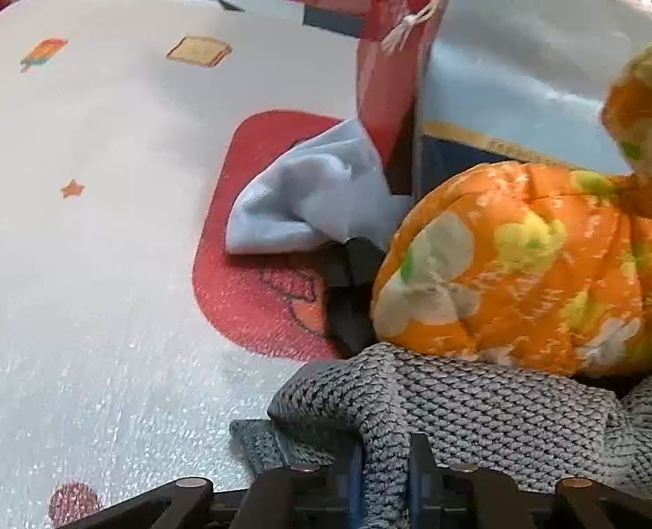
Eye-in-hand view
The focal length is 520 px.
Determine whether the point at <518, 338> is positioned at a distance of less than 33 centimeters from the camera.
Yes
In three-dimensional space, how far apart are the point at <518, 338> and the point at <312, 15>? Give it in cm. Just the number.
38.1
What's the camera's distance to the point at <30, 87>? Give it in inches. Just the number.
10.3
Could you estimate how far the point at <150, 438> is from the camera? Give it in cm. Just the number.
15.0
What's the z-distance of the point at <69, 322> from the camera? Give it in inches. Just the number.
6.7
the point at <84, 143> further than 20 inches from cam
No
